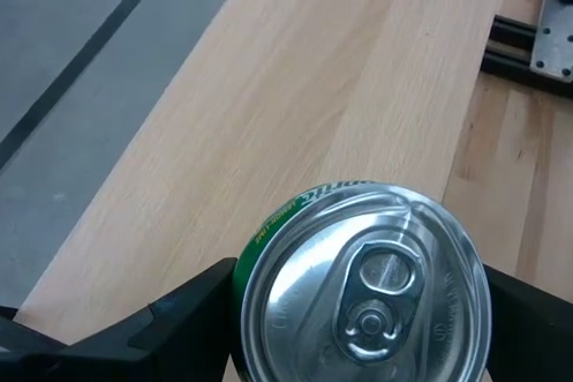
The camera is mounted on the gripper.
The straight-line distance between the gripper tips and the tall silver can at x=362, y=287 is 3 centimeters.
